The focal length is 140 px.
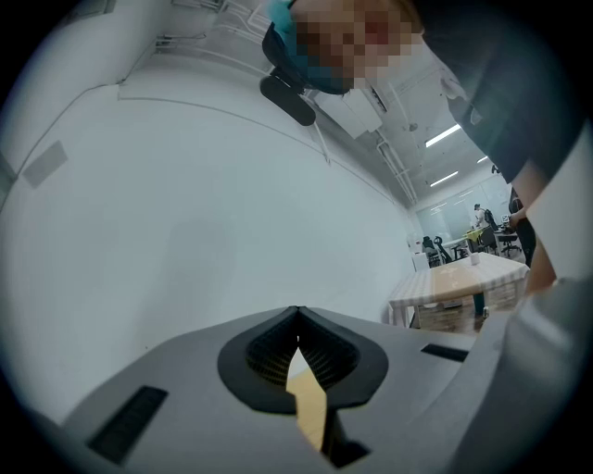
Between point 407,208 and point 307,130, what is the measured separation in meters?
5.358

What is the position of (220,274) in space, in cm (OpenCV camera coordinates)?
(-24.0, 11.7, 40.4)

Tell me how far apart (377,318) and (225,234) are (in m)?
1.117

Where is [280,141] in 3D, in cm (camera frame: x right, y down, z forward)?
(-11.5, -67.5, 85.7)

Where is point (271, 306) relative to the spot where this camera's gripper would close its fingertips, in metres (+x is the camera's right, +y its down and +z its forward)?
(-0.097, 0.195, 0.357)

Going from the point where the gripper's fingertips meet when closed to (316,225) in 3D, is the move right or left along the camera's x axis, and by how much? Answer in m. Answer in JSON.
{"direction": "right", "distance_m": 0.101}

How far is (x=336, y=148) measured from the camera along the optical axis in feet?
5.196

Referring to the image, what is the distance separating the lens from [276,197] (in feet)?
2.152

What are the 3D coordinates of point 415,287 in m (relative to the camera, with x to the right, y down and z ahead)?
(1.052, 0.442, 0.980)

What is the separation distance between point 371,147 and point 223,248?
343.7cm

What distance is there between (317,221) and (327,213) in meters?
0.141

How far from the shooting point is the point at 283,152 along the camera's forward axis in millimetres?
834

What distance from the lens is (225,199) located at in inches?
19.46

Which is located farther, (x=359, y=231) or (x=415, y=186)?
(x=415, y=186)

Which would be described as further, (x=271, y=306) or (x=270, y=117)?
(x=270, y=117)

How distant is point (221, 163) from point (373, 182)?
2398 millimetres

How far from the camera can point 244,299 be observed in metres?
0.421

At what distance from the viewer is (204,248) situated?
1.302 feet

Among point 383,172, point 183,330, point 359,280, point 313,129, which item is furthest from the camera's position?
point 383,172

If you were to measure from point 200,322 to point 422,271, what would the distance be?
6.864 feet

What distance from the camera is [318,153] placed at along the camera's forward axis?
3.789 feet

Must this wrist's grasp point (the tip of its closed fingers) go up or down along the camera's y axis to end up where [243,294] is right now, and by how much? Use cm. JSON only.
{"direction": "down", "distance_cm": 13.5}

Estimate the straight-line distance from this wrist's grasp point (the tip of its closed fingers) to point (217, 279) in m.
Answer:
0.389

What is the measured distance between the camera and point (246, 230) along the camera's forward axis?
511 millimetres

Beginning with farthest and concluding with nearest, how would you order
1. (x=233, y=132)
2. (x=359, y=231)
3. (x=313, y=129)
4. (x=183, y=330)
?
(x=313, y=129) → (x=359, y=231) → (x=233, y=132) → (x=183, y=330)

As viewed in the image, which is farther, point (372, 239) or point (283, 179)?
point (372, 239)

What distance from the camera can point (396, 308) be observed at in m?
0.899
